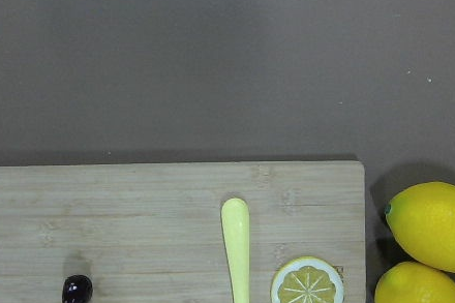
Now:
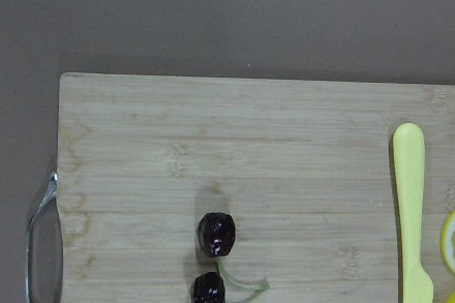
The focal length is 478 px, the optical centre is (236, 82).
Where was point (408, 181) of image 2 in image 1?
[236, 246]
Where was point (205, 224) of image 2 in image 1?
[64, 286]
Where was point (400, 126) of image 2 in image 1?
[227, 201]
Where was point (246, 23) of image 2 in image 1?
[104, 120]
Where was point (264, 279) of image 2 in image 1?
out of view
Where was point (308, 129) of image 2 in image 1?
[153, 206]
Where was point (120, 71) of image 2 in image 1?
[6, 164]
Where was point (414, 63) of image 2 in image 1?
[247, 145]
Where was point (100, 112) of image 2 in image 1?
out of view
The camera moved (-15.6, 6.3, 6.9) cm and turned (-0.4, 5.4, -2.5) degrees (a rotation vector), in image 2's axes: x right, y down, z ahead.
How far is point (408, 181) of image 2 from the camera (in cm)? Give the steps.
Same point in image 1: (236, 246)
Lens distortion: small
Without the rotation = (236, 246) rotated by (0.4, -5.4, 2.5) degrees = (184, 242)
Parallax in x = 184 − 408 = -224 px
Pixels from centre = 184 − 236 = -52 px
Depth = (focal length × move right − pixels from centre × move ahead) / parallax = (478 × (-15.6) − (-52) × 6.9) / (-224) = (-7456.8 − (-358.8)) / (-224) = -7098 / (-224) = 31.7 cm
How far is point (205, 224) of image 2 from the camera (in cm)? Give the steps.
Same point in image 1: (64, 286)
Lens distortion: small
Without the rotation = (64, 286) rotated by (0.4, -5.4, 2.5) degrees = (3, 281)
Parallax in x = 3 − 205 = -202 px
Pixels from centre = 3 − 236 = -233 px
Depth = (focal length × move right − pixels from centre × move ahead) / parallax = (478 × (-15.6) − (-233) × 6.9) / (-202) = (-7456.8 − (-1607.7)) / (-202) = -5849.1 / (-202) = 29.0 cm
